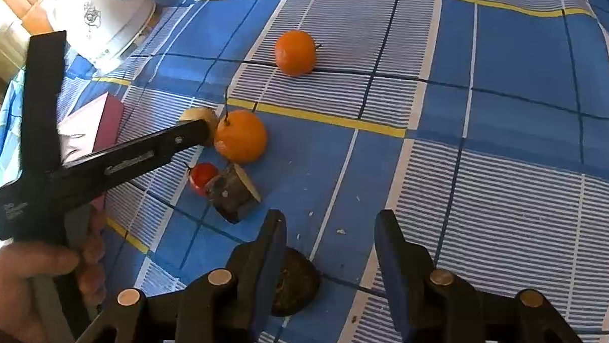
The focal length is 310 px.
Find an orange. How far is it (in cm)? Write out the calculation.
Location: (295, 50)
Edges: (295, 30), (295, 76)
Apparent span = 76 − 30 = 46 px
Physical span ≈ 3.8 cm
Depth = focal length × physical span ÷ apparent span = 310 × 3.8 ÷ 46 = 25.6 cm
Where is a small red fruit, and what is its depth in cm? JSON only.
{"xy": [200, 173], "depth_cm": 21.6}
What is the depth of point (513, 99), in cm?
19.8
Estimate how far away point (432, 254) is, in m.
0.168
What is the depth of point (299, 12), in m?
0.309
